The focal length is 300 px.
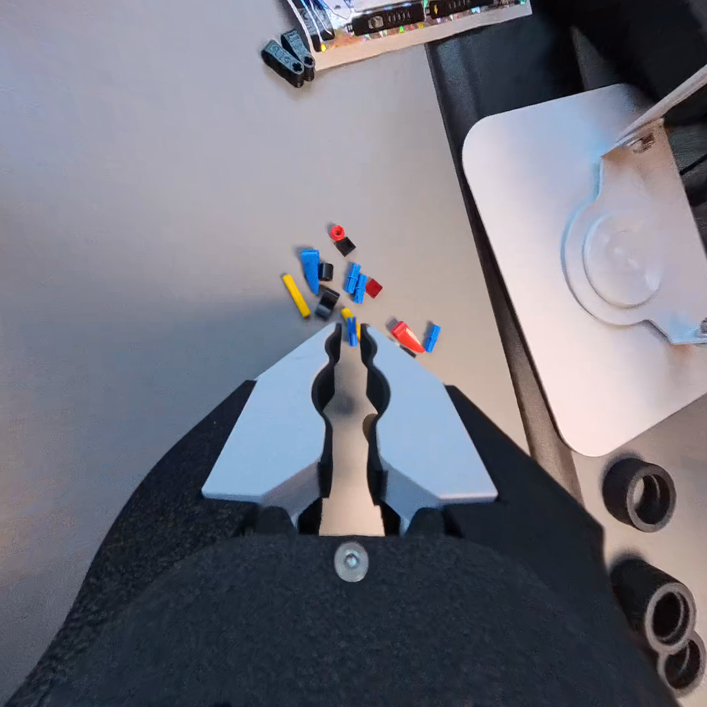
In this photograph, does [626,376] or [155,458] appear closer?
[155,458]

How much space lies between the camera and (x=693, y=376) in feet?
0.693

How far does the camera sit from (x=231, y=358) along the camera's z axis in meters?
0.149

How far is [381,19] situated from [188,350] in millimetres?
209

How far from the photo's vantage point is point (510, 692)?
0.038 metres

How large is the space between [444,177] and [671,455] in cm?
24.8

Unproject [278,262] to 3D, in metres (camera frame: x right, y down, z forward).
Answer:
(-0.040, -0.048, 0.156)

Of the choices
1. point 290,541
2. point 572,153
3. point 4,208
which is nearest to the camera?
point 290,541

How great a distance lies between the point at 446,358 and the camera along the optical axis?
175 millimetres

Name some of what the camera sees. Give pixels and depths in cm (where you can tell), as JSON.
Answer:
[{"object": "yellow rod", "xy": [295, 295], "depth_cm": 15.3}, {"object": "small blue pin", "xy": [352, 332]}, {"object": "red wedge", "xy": [406, 336], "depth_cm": 16.3}]

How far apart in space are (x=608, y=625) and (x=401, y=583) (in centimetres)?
3.2

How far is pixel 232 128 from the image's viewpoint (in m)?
0.154

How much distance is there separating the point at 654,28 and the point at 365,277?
22.8 centimetres

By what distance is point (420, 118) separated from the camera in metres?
0.177

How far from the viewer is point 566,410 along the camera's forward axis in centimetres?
18.8

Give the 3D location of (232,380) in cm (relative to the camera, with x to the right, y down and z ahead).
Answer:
(-6.1, 1.3, 14.9)

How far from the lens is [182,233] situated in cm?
14.7

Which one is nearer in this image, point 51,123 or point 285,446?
point 285,446
